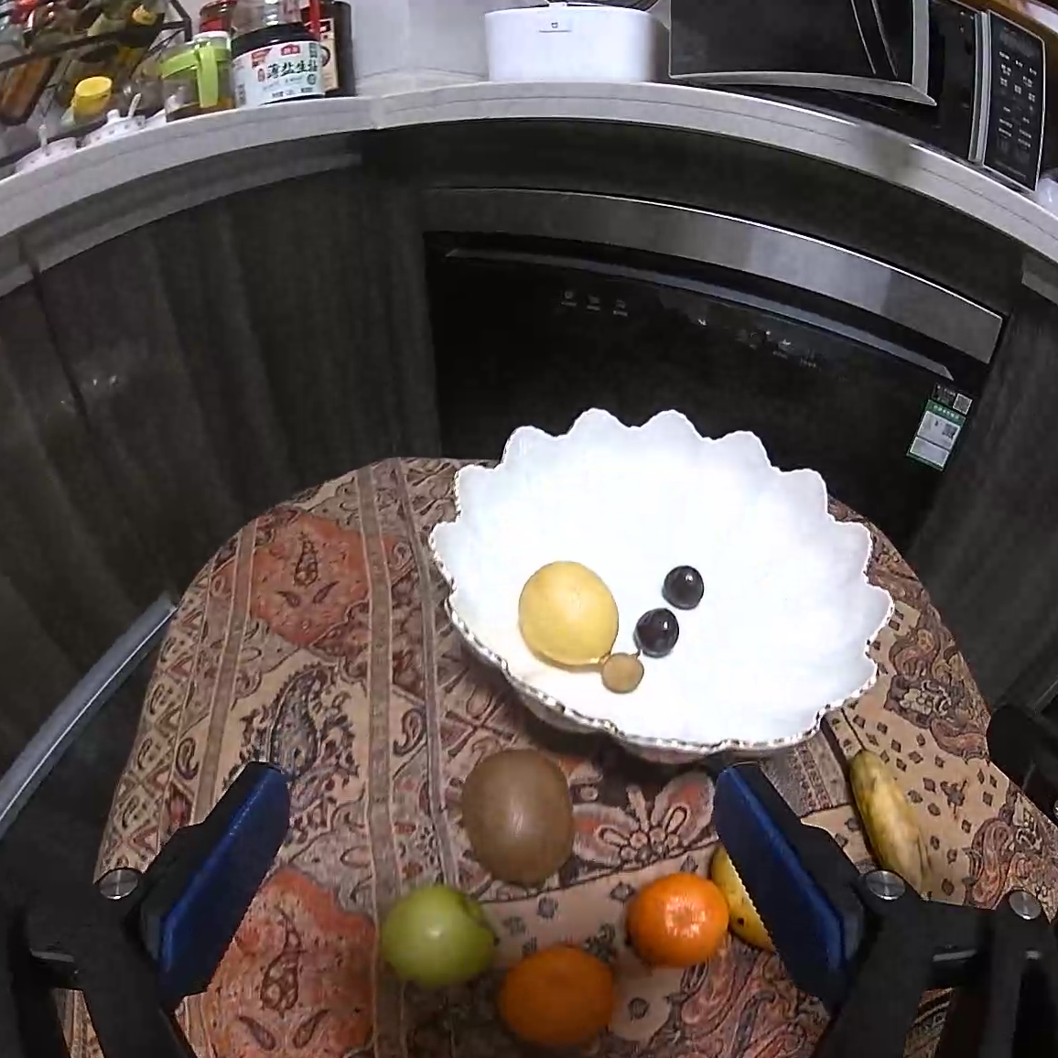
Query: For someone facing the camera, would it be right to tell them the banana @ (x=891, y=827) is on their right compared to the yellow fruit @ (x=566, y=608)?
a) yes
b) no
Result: b
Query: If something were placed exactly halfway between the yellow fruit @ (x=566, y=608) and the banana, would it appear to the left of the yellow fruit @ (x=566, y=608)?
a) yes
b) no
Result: b
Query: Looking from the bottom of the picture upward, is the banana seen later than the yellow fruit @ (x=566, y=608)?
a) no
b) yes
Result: a
